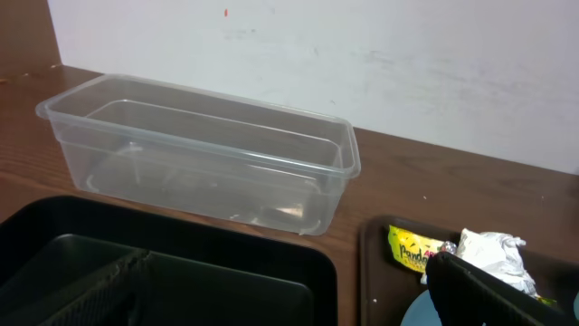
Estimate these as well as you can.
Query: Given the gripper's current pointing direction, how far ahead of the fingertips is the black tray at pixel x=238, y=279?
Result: Roughly 12.3 centimetres
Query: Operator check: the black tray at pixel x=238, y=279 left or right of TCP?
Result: Left
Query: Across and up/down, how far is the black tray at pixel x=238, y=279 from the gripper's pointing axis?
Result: Left: 4.8 centimetres / down: 14.0 centimetres
